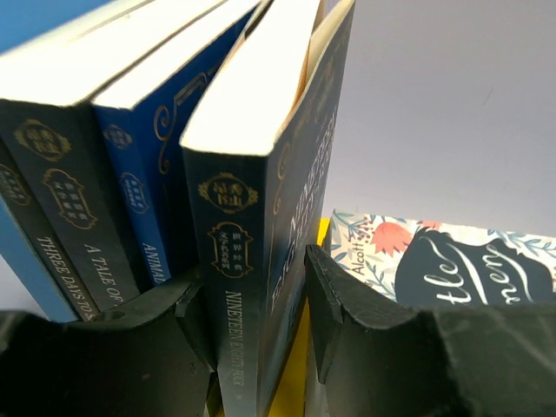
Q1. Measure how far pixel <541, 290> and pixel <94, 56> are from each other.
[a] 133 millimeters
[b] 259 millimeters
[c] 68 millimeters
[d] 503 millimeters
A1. [b]

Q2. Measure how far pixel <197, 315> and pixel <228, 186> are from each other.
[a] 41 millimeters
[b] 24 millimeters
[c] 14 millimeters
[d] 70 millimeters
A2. [a]

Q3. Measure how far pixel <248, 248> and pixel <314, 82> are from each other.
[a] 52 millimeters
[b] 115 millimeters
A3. [a]

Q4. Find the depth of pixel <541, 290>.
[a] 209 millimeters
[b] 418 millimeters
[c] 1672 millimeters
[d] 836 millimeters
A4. [a]

